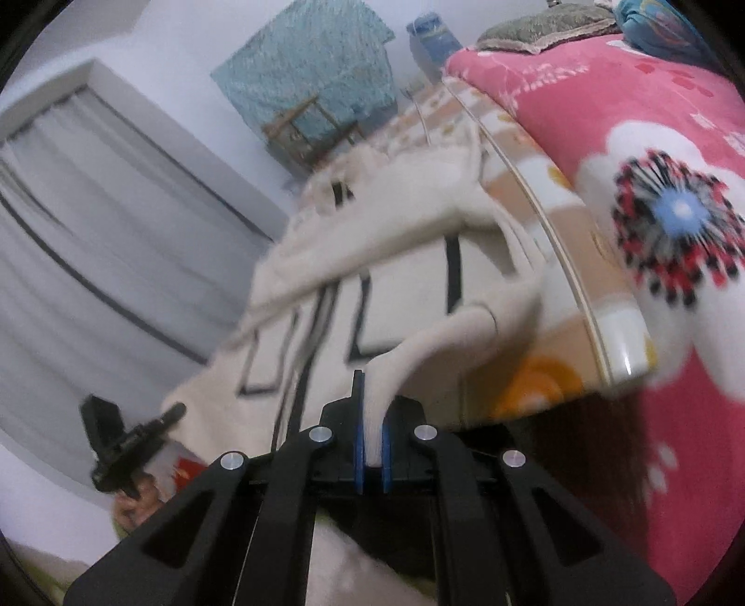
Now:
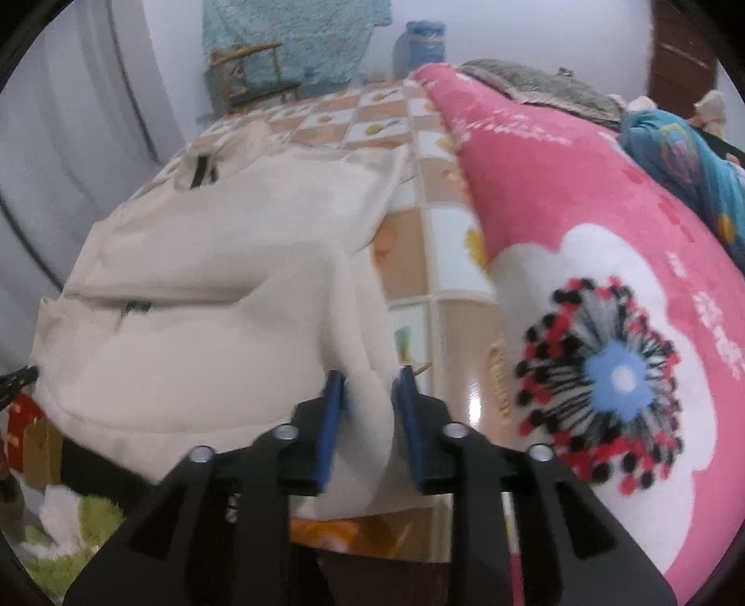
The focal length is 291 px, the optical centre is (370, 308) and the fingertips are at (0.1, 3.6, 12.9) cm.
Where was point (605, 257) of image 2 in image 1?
[641, 140]
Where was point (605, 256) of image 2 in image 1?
[641, 139]
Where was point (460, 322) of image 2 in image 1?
[566, 224]
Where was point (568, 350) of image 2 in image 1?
[638, 208]
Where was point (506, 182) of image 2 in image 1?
[557, 123]
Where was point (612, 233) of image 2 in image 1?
[641, 121]
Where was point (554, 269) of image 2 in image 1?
[611, 165]
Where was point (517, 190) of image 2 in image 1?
[567, 125]
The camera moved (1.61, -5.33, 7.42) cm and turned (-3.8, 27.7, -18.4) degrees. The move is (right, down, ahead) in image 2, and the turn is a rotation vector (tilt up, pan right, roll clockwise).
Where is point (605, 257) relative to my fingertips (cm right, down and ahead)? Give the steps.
Match in image 1: (641, 140)
Lens distortion: too large to triangulate
Estimated depth: about 15.3 cm
Right of the camera: about 16.5 cm
Down from the camera: about -3.6 cm
Offset = (right, down, depth) - fingertips = (16.5, -3.6, 15.3) - (0.1, 3.6, 12.9) = (16.4, -7.2, 2.4) cm
Between the fingers? no
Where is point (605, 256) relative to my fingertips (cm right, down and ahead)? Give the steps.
Match in image 1: (641, 139)
Lens distortion: too large to triangulate
Estimated depth: about 15.3 cm
Right of the camera: about 16.5 cm
Down from the camera: about -3.6 cm
Offset = (right, down, depth) - fingertips = (16.5, -3.6, 15.3) - (0.1, 3.6, 12.9) = (16.4, -7.2, 2.4) cm
Between the fingers? no
